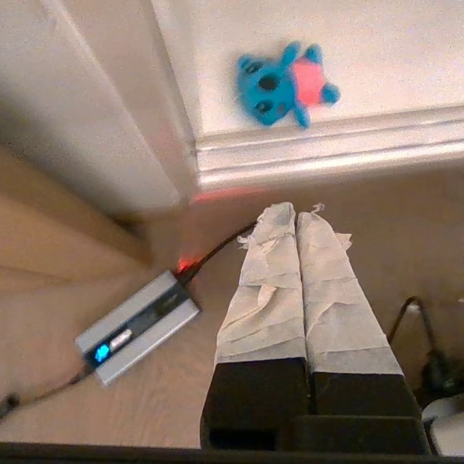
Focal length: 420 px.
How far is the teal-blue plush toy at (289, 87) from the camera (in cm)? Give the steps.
Actual size ≈ 16.1 cm
Opposite edges: (240, 100), (325, 78)
Apparent size = √((325 - 240)² + (100 - 78)²) = 88 px
Distance = focal length × actual size / apparent size = 420 × 16.1 / 88 = 76.8 cm
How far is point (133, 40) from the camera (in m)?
0.391
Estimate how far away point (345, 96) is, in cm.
82.4
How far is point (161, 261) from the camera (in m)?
0.841
